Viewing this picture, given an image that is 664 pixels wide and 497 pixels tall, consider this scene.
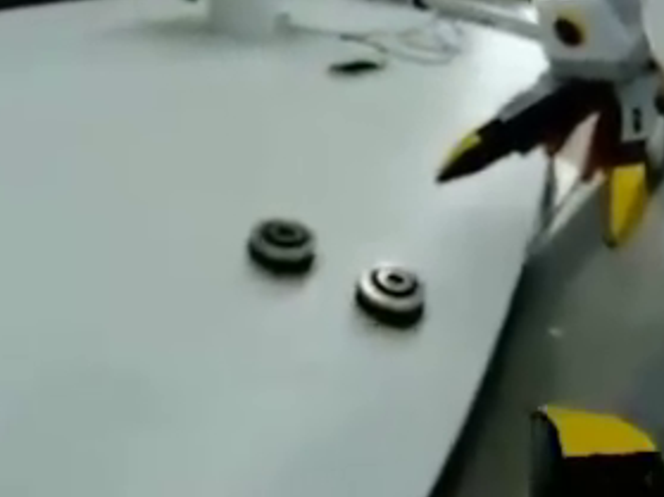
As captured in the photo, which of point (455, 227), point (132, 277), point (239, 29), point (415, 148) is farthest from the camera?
point (239, 29)

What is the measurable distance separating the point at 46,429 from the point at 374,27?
1.278 m

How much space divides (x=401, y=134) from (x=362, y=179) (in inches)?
5.77

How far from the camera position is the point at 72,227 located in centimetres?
31.0

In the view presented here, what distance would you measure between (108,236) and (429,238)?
23.5 centimetres

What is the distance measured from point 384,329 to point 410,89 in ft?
1.840

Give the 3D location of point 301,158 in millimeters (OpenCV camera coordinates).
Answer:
(-28, -84, 468)

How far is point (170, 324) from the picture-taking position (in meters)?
0.261

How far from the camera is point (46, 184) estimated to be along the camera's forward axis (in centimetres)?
34.7

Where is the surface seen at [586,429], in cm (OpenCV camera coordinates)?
(6.0, 4.2, 10.1)

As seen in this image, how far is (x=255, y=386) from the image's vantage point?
240 millimetres

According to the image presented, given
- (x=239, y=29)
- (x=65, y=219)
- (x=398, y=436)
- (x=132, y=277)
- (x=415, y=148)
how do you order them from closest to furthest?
(x=398, y=436) < (x=132, y=277) < (x=65, y=219) < (x=415, y=148) < (x=239, y=29)

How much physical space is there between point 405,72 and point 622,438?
841 mm

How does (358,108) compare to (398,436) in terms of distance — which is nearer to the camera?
(398,436)

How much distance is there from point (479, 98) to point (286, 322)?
0.650 metres

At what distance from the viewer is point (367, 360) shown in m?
0.270

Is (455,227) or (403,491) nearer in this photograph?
(403,491)

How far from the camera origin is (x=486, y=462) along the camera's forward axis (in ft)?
0.770

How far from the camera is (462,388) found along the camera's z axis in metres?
0.264

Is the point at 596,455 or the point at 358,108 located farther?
the point at 358,108

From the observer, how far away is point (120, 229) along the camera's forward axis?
1.050 feet

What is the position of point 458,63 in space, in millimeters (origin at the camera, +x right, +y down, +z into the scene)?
(289, -395, 1037)

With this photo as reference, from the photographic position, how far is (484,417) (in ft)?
0.870
